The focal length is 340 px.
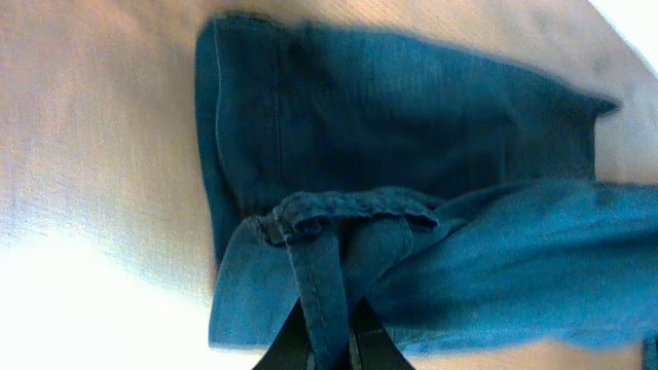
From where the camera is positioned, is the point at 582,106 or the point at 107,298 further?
the point at 582,106

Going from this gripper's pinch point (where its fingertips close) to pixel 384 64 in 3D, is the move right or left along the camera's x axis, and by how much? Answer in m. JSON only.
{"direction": "right", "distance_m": 0.045}

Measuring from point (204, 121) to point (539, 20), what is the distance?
40.2 centimetres

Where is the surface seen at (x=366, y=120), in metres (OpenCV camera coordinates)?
(0.028, -0.052, 0.269)

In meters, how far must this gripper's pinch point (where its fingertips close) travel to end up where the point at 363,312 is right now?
0.024

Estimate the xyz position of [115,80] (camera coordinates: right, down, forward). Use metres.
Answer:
(-0.125, -0.061, 0.191)

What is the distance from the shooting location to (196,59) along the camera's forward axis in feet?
0.694

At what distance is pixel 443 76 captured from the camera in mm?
311

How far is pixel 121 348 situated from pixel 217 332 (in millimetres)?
52

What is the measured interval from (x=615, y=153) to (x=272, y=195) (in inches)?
19.62

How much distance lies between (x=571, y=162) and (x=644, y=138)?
0.221 meters

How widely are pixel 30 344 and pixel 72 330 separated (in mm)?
17

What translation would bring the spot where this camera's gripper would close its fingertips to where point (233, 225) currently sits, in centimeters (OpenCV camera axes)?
(-6.2, -0.8, 11.8)

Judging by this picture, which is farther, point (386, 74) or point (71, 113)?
point (386, 74)

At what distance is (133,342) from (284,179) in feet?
0.433

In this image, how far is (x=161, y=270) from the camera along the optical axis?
0.198m

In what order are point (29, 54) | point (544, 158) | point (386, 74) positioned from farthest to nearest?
point (544, 158), point (386, 74), point (29, 54)

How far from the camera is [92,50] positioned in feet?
0.612

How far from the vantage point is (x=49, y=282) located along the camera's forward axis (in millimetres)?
174

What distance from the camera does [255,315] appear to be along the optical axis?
21.1 cm

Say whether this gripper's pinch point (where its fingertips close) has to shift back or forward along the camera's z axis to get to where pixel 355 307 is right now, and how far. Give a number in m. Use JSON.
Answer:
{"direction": "back", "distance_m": 0.019}

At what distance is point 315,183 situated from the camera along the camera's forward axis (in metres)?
0.244

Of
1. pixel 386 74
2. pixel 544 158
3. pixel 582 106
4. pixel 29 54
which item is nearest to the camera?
pixel 29 54

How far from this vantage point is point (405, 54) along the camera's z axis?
0.292m

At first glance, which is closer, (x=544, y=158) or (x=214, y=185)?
(x=214, y=185)

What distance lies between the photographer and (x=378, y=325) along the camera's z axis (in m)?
0.069

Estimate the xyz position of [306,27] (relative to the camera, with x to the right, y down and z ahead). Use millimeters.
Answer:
(-19, -119, 249)
